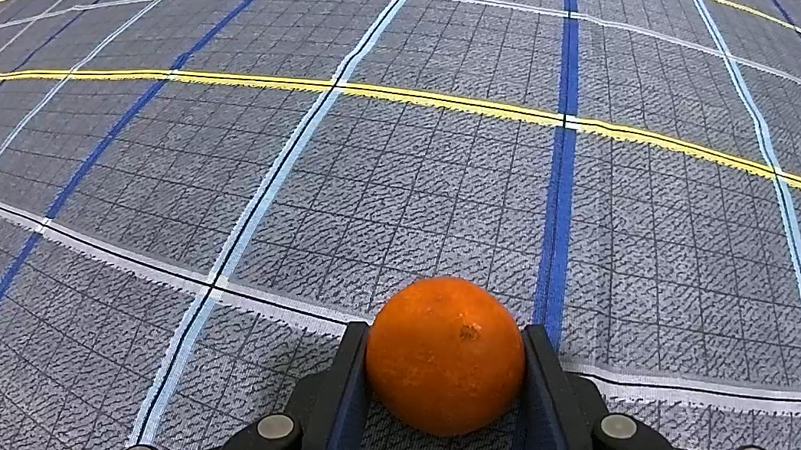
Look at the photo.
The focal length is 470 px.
<question>Test: the orange width greater than 0.056 metres?</question>
<answer>no</answer>
<question>i need the depth for the orange
Give it in meters. Digits only.</question>
<answer>0.097</answer>
